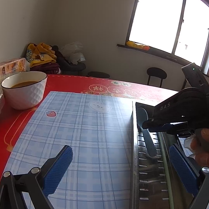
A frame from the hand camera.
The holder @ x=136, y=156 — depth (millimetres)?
Roughly 151 mm.
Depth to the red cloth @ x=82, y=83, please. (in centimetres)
Roughly 49.3 cm.
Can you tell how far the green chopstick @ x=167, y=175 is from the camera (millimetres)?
Roughly 156 mm.
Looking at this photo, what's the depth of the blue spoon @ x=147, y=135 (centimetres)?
Roughly 23.6 cm.
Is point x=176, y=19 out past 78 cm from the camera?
Yes.
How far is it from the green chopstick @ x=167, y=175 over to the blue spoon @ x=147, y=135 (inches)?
Roughly 3.9 in.
